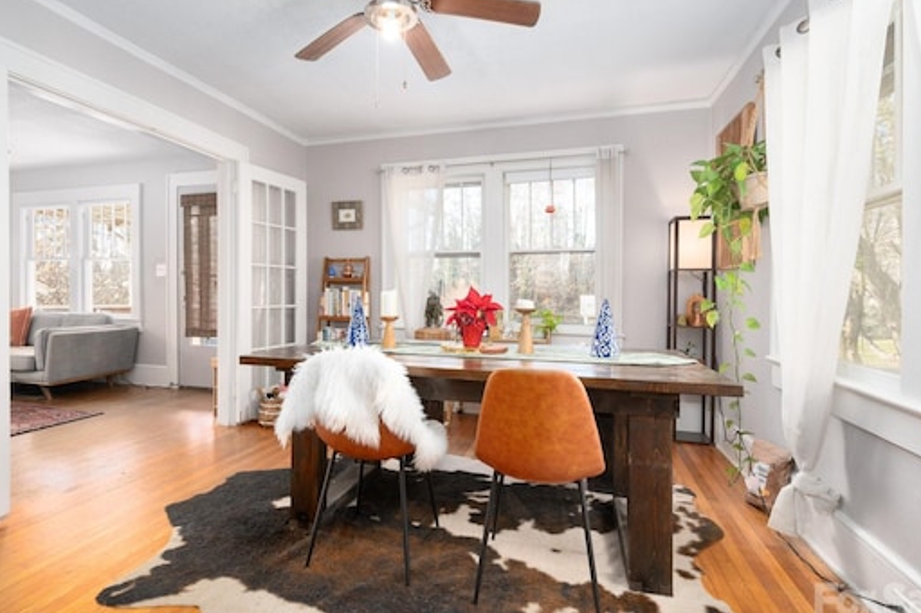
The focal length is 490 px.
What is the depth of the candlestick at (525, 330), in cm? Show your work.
Edges: (525, 299), (525, 355)
Actual size ≈ 27.0 cm
Apparent size = 355 − 299 = 56 px
Distance from the camera = focal length × actual size / apparent size = 490 × 27.0 / 56 = 236.2 cm
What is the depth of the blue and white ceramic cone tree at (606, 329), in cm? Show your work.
Edges: (605, 298), (605, 359)
Actual size ≈ 27.7 cm
Apparent size = 359 − 298 = 61 px
Distance from the camera = focal length × actual size / apparent size = 490 × 27.7 / 61 = 222.5 cm
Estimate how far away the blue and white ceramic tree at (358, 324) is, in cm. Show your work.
Edges: (356, 295), (359, 346)
Actual size ≈ 25.0 cm
Apparent size = √((359 − 356)² + (346 − 295)²) = 51 px
Distance from the camera = focal length × actual size / apparent size = 490 × 25.0 / 51 = 240.2 cm
